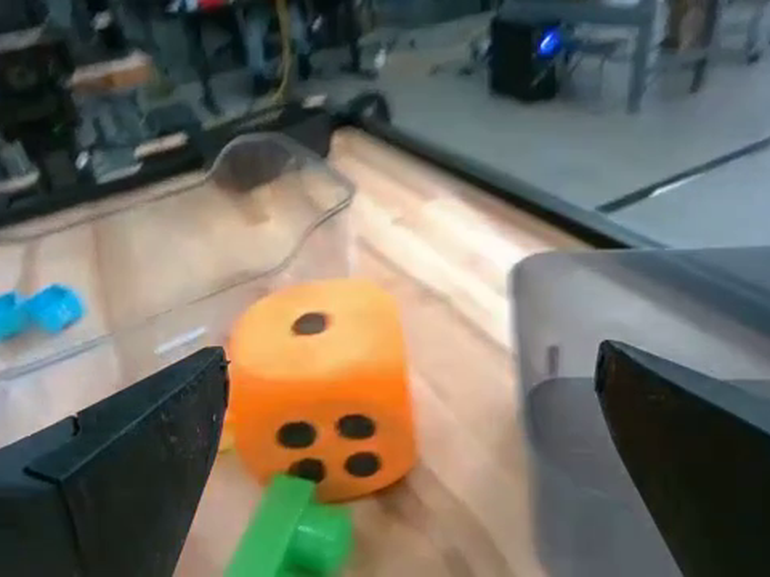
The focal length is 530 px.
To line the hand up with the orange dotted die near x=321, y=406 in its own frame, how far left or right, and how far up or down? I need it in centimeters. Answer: left by 3.2 and down by 6.6
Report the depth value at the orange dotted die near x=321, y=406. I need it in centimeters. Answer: 21.4
